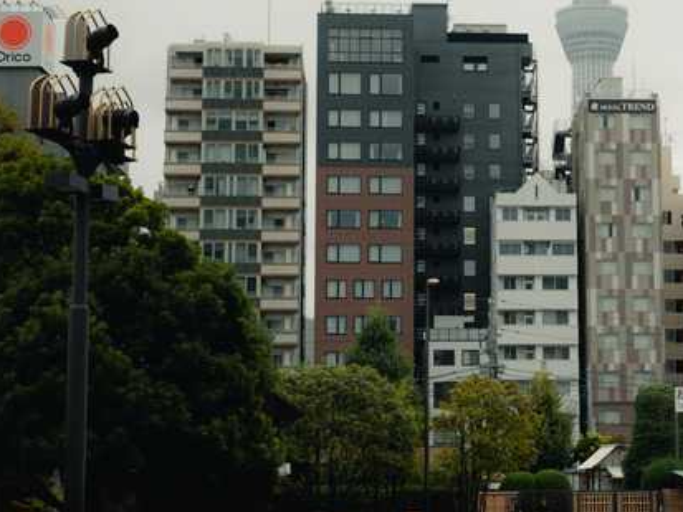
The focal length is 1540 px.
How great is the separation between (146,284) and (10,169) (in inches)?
118

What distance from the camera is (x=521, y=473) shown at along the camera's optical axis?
61066mm

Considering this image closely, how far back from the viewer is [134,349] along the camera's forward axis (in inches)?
829

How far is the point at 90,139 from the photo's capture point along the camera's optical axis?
54.5 feet

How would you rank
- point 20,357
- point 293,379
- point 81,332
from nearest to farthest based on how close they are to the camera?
point 81,332 → point 20,357 → point 293,379

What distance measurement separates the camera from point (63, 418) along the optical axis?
20.7 meters

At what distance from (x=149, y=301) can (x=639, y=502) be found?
40690mm

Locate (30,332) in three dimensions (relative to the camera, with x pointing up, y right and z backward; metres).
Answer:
(-0.99, -4.00, -20.42)

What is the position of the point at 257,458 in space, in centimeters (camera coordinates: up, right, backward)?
(-280, -115, -2161)

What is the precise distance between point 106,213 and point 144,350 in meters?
2.55

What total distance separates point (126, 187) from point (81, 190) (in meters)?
7.40

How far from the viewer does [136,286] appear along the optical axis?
70.8 ft

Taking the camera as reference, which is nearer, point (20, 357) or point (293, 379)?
point (20, 357)

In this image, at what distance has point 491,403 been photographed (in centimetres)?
5180

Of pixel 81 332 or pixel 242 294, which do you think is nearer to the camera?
pixel 81 332

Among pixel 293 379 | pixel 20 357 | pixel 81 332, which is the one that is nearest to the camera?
pixel 81 332

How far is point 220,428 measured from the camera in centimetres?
2074

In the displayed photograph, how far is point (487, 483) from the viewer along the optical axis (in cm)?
5446

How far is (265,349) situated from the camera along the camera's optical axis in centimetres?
2269

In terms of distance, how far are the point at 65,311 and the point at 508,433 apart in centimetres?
3279

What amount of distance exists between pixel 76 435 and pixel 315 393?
114 feet

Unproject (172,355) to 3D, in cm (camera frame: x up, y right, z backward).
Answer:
(-134, -225, -2101)

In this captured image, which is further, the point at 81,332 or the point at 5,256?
the point at 5,256
